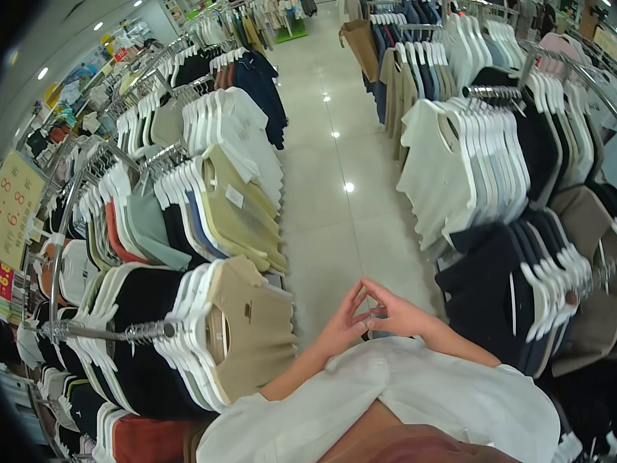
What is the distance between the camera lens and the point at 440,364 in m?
0.29

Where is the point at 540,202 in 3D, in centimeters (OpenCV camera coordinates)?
(67.2, -9.0, 43.8)

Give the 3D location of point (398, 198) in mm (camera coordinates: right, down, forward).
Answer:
(607, -224, 1522)

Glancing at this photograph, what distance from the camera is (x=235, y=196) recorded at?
0.90 meters

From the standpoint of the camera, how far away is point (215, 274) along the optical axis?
0.62 meters

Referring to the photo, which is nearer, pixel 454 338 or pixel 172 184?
pixel 454 338

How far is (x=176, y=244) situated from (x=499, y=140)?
1.08m

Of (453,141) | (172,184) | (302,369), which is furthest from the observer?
(172,184)

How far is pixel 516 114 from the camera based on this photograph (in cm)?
42.2

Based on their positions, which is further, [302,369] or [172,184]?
[172,184]

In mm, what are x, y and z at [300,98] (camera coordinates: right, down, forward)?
(-114, -1426, 2261)

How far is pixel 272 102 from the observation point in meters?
1.45

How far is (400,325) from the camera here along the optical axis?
1.281 ft

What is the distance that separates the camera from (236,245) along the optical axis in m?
0.77

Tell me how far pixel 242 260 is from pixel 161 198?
1.201 feet

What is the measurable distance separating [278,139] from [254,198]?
2.261ft

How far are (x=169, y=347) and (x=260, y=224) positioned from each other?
0.70 m

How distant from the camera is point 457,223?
63.3cm

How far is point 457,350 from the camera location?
1.064ft

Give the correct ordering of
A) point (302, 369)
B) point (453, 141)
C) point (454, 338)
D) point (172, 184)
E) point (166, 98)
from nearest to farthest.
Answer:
1. point (454, 338)
2. point (302, 369)
3. point (453, 141)
4. point (172, 184)
5. point (166, 98)

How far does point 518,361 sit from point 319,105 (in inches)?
91.23

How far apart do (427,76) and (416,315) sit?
88.0 cm
